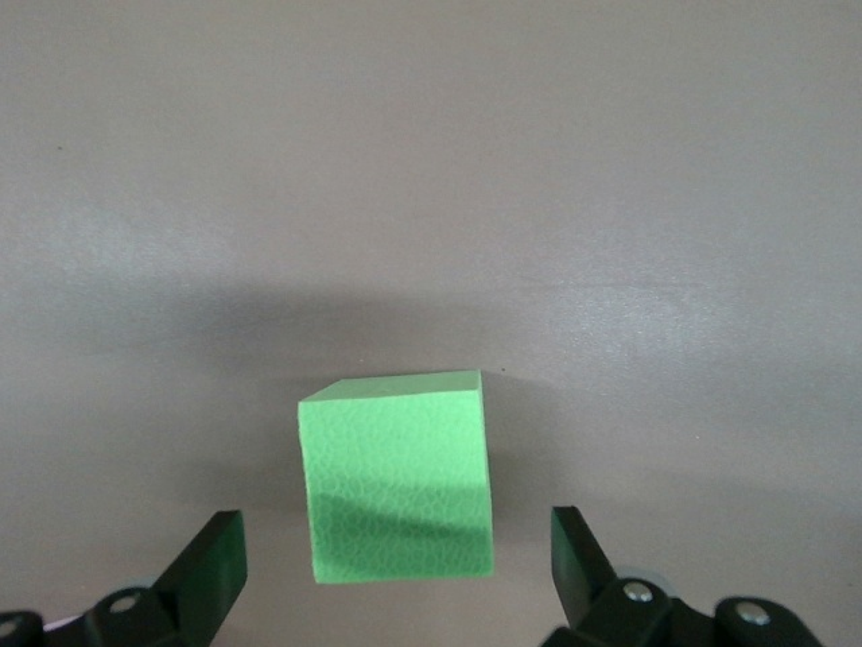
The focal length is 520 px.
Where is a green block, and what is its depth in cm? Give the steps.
Location: (393, 445)
Endpoints: (306, 485), (487, 472)
Apparent size = sqrt((487 - 306)^2 + (485 - 472)^2) = 181 px
True size: about 5.7 cm
Depth = focal length * true size / apparent size = 520 * 5.7 / 181 = 16.4 cm
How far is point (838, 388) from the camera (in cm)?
21.4
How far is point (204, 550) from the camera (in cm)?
12.4
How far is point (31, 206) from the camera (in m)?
0.228
